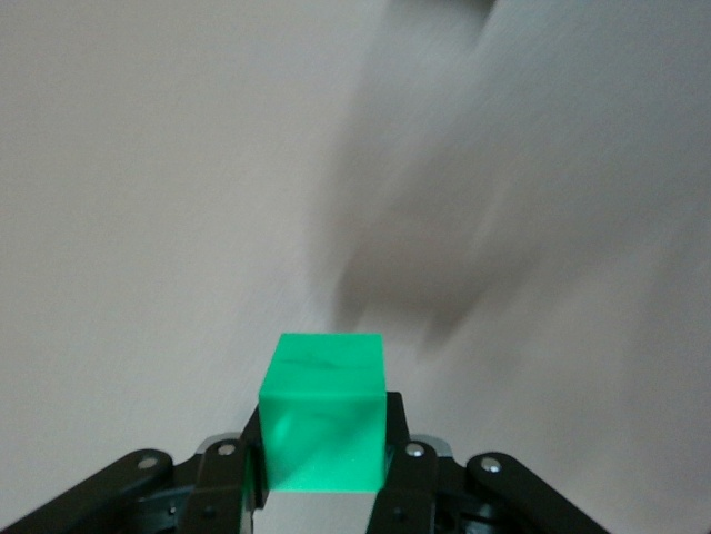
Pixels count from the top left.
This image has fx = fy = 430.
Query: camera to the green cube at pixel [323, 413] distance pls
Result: It's roughly 114 mm from the lens.
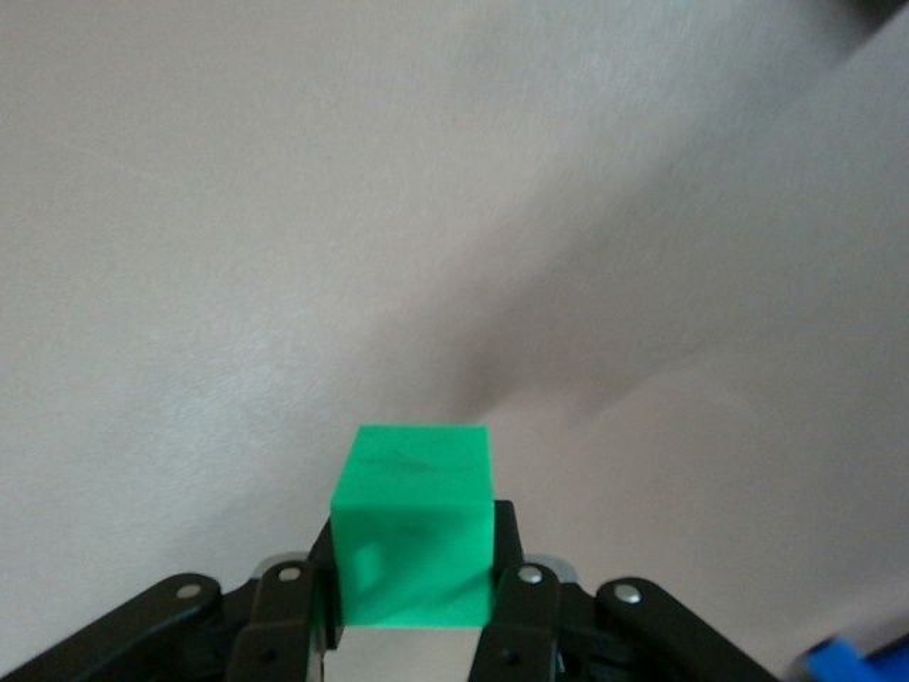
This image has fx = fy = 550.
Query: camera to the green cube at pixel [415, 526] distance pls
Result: It's roughly 114 mm from the lens.
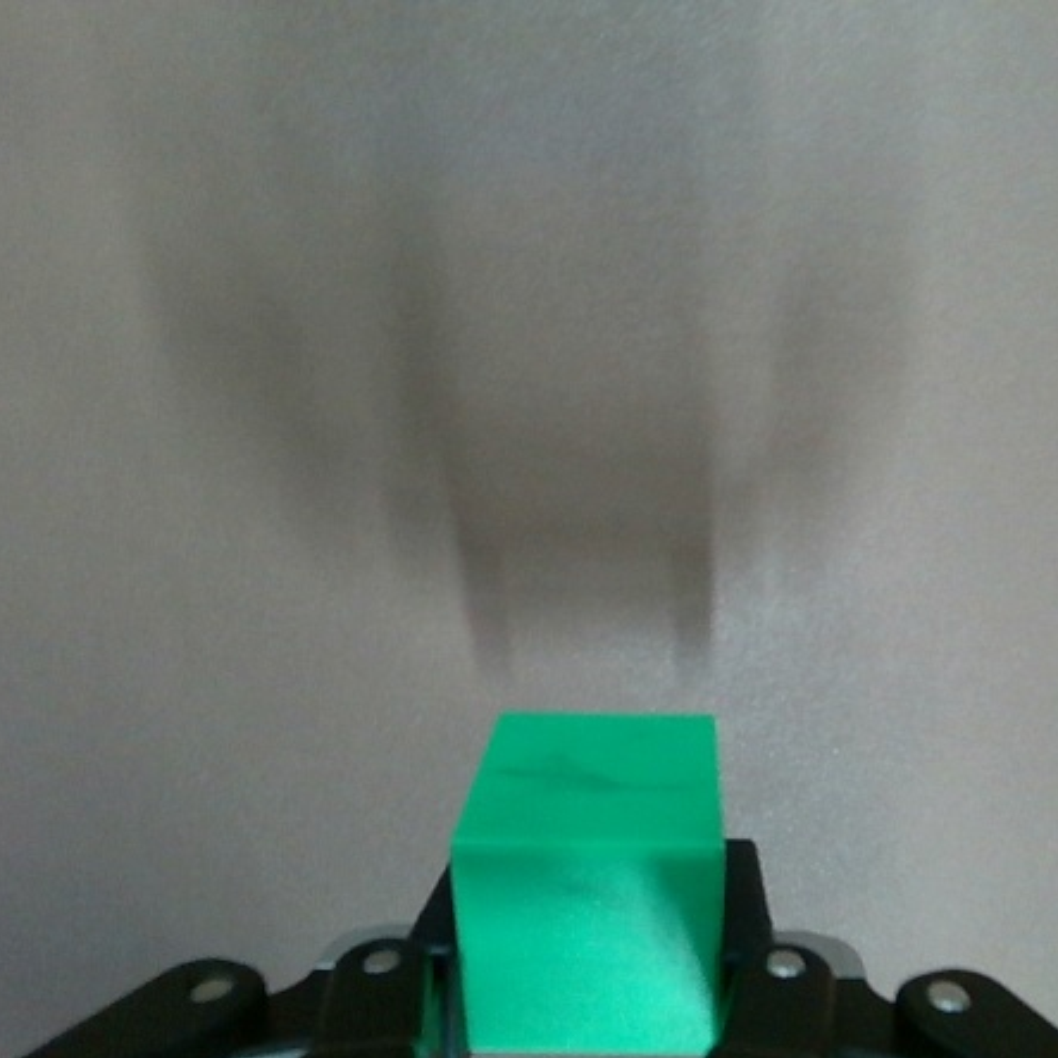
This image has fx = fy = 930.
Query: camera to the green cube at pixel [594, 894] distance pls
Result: It's roughly 114 mm from the lens.
